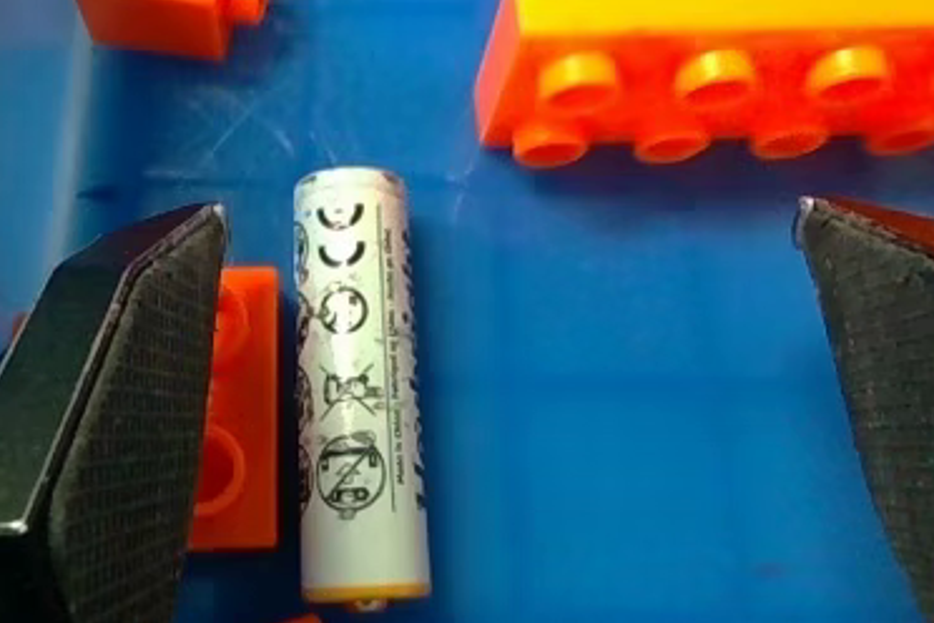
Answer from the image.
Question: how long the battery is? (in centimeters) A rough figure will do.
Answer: Around 5 centimetres long.

